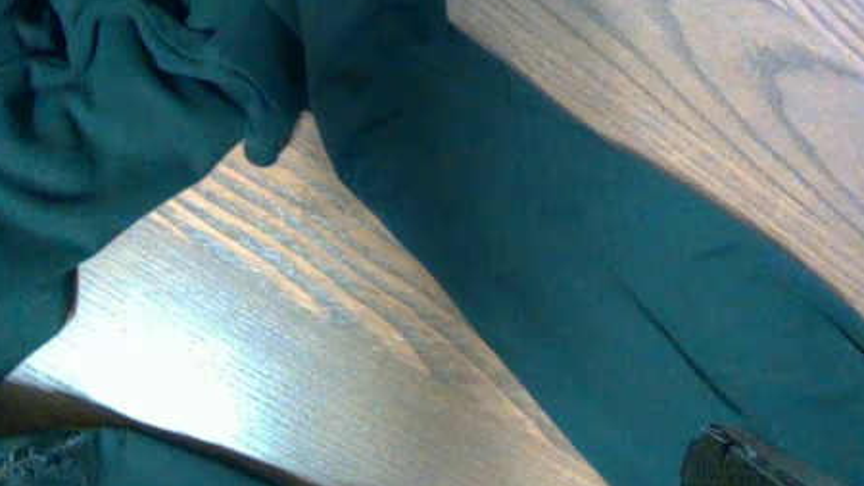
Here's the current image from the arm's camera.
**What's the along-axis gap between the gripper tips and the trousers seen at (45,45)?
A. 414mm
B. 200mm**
B. 200mm

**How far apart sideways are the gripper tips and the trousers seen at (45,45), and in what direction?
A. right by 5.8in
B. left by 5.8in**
B. left by 5.8in

